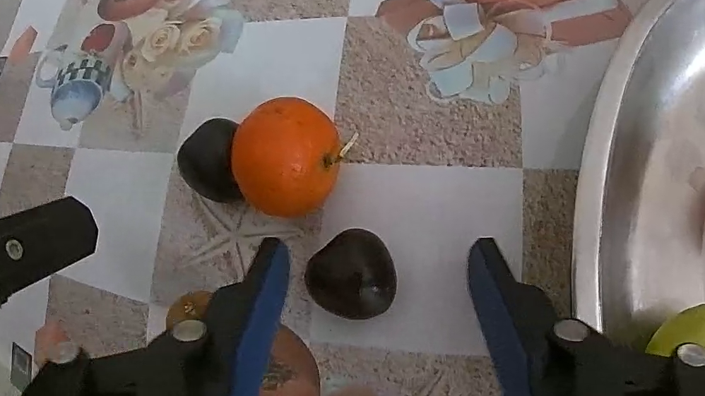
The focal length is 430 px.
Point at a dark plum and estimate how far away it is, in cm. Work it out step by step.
Pixel: (350, 282)
Endpoints: (325, 244), (383, 313)
Size in the image = sqrt((383 - 325)**2 + (313 - 244)**2) = 90 px
Physical size ~ 2.6 cm
Distance = focal length * physical size / size in the image = 430 * 2.6 / 90 = 12.4 cm
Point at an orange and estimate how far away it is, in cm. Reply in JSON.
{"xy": [287, 155], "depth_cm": 11.9}
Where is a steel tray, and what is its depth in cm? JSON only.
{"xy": [695, 48], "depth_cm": 12.8}
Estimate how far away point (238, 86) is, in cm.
16.7
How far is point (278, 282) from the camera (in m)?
0.102
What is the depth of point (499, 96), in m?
0.147
